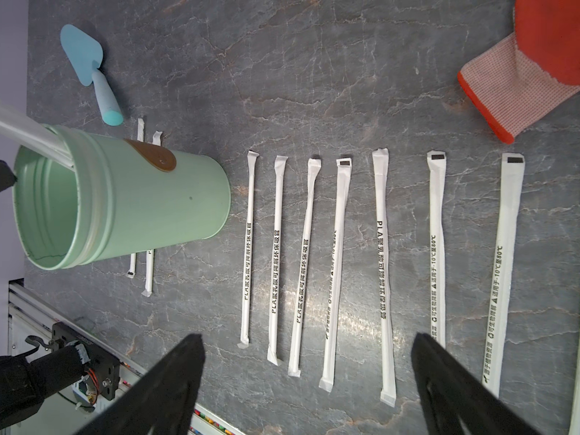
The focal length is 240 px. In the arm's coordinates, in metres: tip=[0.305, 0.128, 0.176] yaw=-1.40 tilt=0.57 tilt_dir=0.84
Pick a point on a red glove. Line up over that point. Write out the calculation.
Red glove: pixel (575, 42)
Where the gripper would land: (366, 261)
Gap right in the picture ≈ 0.147 m
Gap up in the picture ≈ 0.162 m
Picture right, in the arm's axes = (cos(yaw), sin(yaw)) = (cos(-1.40), sin(-1.40)) = (0.170, -0.985)
Picture up, in the arm's axes = (-sin(yaw), cos(yaw)) = (0.985, 0.170)
Move = gap right × picture right + gap up × picture up = 0.147 × (0.170, -0.985) + 0.162 × (0.985, 0.170) = (0.185, -0.117) m
Target = tip + move = (0.305, 0.128) + (0.185, -0.117) = (0.490, 0.011) m
Length of the move = √(0.185² + (-0.117)²) = 0.219 m
Lined up to begin with (within 0.02 m)? 0.219 ≥ 0.02, so no
